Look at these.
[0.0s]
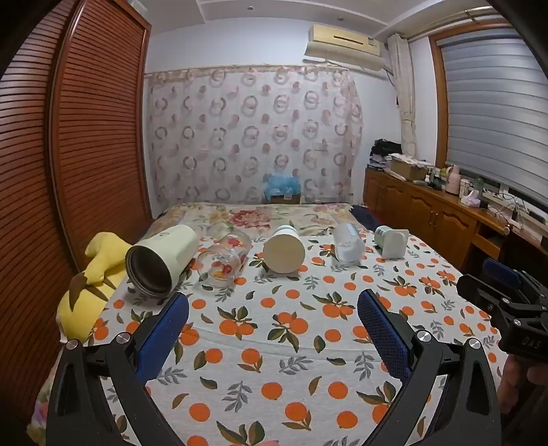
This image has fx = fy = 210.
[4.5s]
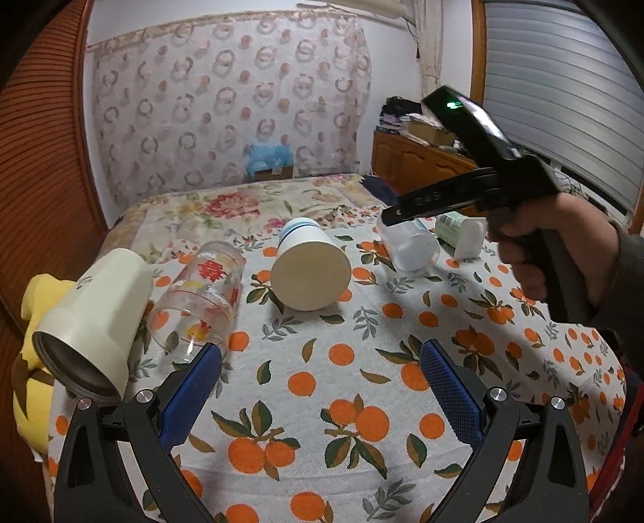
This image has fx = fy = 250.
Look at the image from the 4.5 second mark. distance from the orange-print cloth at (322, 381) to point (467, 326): 158 millimeters
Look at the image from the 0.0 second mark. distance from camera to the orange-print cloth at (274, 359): 206 millimeters
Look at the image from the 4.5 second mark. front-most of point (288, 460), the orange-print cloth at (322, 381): point (288, 460)
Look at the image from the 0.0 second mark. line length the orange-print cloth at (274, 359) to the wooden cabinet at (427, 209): 1661 millimeters
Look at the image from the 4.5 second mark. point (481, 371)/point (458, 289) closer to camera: point (481, 371)
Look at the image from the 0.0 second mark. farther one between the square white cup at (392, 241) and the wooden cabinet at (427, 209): the wooden cabinet
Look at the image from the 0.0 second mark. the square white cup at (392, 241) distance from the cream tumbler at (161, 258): 419 millimeters
